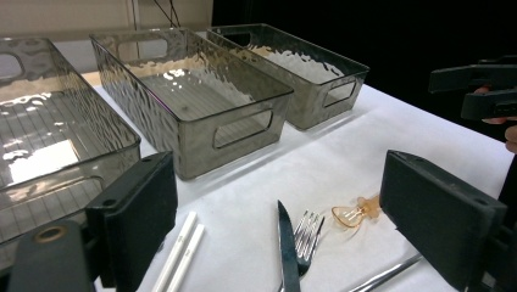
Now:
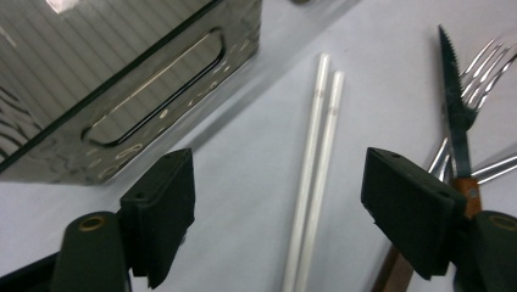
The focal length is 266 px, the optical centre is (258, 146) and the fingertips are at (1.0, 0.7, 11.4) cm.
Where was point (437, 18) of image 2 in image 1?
[279, 197]
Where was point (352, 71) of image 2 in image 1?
[213, 226]
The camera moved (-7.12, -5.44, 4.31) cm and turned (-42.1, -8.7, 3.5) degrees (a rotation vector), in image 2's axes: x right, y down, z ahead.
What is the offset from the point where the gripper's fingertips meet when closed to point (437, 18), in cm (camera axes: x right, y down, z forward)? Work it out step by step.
Match in image 1: (279, 197)
Lens distortion: small
With the camera's turn undone = (279, 197) rotated by (42.1, 8.7, -3.5) degrees = (326, -21)
Shift in x = 326 - 437 = -111 px
Pixels from centre = 326 - 258 = 68 px
Depth = (focal length * move right - pixels from centre * move ahead) / shift = (266 * (-7.12) - 68 * 4.31) / (-111) = (-1893.92 - 293.08) / (-111) = -2187 / (-111) = 19.7 cm
Right of the camera: about 13.4 cm
Down from the camera: about -9.6 cm
Offset = (right, down, depth) - fingertips = (13.4, -9.6, 19.7) - (1.0, 0.7, 11.4) = (12.4, -10.3, 8.3) cm
Would the fingertips close on that exact spot? no
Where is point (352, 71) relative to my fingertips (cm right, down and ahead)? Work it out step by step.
Match in image 1: (213, 226)
Lens distortion: small
With the camera's turn undone = (213, 226) rotated by (42.1, 8.7, -3.5) degrees = (253, 21)
Shift in x = 253 - 352 = -99 px
Pixels from centre = 253 - 258 = -5 px
Depth = (focal length * move right - pixels from centre * move ahead) / shift = (266 * (-7.12) - (-5) * 4.31) / (-99) = (-1893.92 - (-21.55)) / (-99) = -1872.37 / (-99) = 18.9 cm
Right of the camera = (x - centre x) * depth / focal length = (352 - 258) * 18.9 / 266 = 6.7 cm
Down from the camera = (y - centre y) * depth / focal length = (71 - 146) * 18.9 / 266 = -5.3 cm
Offset = (right, down, depth) - fingertips = (6.7, -5.3, 18.9) - (1.0, 0.7, 11.4) = (5.7, -6.0, 7.5) cm
Would the fingertips close on that exact spot? no
